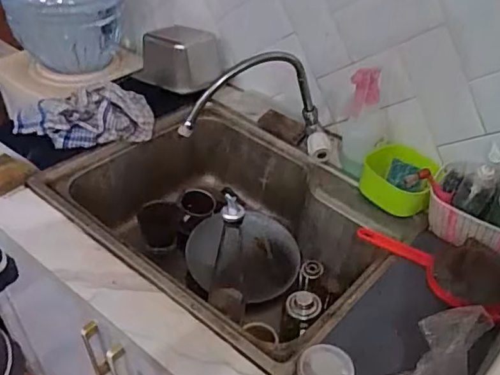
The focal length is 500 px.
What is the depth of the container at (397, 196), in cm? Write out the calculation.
Edges: (361, 168), (429, 190)
Physical size ~ 12.9 cm
Size in the image = sqrt((429 - 361)**2 + (190 - 168)**2) = 71 px
Distance = focal length * physical size / size in the image = 500 * 12.9 / 71 = 90.8 cm
